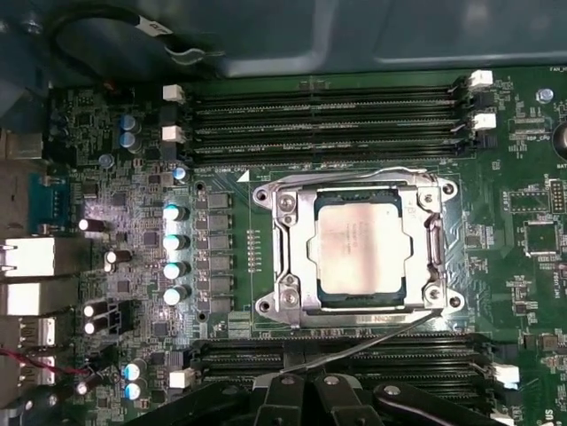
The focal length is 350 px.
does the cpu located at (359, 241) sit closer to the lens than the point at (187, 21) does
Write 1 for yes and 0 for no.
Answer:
0
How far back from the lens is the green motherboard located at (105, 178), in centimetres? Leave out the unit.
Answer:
18.4
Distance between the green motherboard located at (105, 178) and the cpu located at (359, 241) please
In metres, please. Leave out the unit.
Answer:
0.134
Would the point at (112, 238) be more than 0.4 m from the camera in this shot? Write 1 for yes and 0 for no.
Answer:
0
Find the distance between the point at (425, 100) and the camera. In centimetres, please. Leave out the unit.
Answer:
17.8
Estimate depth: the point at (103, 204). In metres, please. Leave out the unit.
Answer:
0.183
